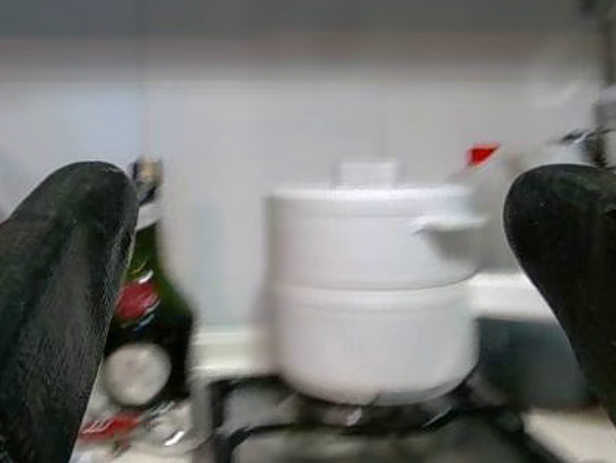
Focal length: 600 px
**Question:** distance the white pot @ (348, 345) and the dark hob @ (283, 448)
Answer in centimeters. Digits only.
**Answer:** 9.6

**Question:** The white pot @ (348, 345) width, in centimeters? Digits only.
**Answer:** 8.5

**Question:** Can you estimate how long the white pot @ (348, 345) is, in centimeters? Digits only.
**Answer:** 16.5

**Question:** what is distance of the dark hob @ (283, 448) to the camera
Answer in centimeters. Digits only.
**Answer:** 46.4

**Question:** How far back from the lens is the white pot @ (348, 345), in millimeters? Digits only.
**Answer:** 461

